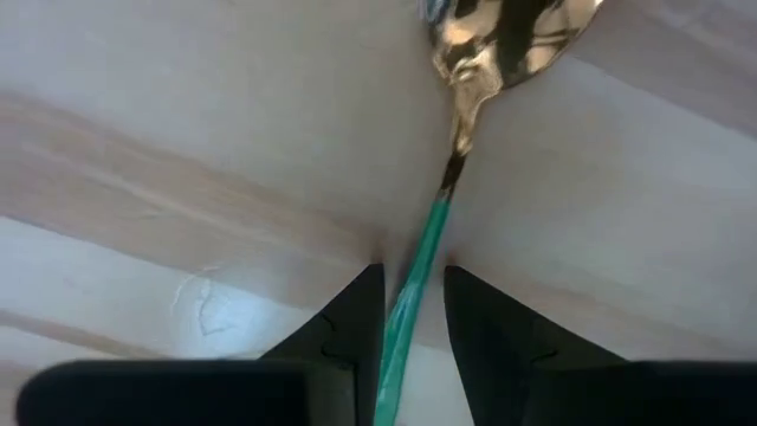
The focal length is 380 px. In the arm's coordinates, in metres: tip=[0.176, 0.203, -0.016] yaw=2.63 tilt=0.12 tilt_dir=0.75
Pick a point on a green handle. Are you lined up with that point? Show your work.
Green handle: pixel (422, 266)
Where the gripper would land: (416, 281)
Gap right in the image ≈ 0.001 m
Gap up in the image ≈ 0.009 m
Image right, in the arm's axes = (cos(yaw), sin(yaw)) = (cos(2.63), sin(2.63)) = (-0.872, 0.490)
Image up, in the arm's axes = (-sin(yaw), cos(yaw)) = (-0.490, -0.872)
Move = gap right · image right + gap up · image up = 0.001 · (-0.872, 0.490) + 0.009 · (-0.490, -0.872) = (-0.005, -0.007) m
Target = tip + move = (0.176, 0.203) + (-0.005, -0.007) = (0.171, 0.196) m
Distance to move = √((-0.005)² + (-0.007)²) = 0.009 m
Lined up (within 0.02 m)? 0.009 < 0.02, so yes
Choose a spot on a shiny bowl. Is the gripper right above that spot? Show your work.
Shiny bowl: pixel (509, 34)
Where the gripper would land: (416, 281)
Gap right in the image ≈ 0.014 m
Gap up in the image ≈ 0.064 m
Image right, in the arm's axes = (cos(yaw), sin(yaw)) = (cos(2.63), sin(2.63)) = (-0.872, 0.490)
Image up, in the arm's axes = (-sin(yaw), cos(yaw)) = (-0.490, -0.872)
Move = gap right · image right + gap up · image up = 0.014 · (-0.872, 0.490) + 0.064 · (-0.490, -0.872) = (-0.044, -0.049) m
Target = tip + move = (0.176, 0.203) + (-0.044, -0.049) = (0.132, 0.154) m
Distance to move = √((-0.044)² + (-0.049)²) = 0.066 m
Lined up (within 0.02 m)? 0.066 ≥ 0.02, so no
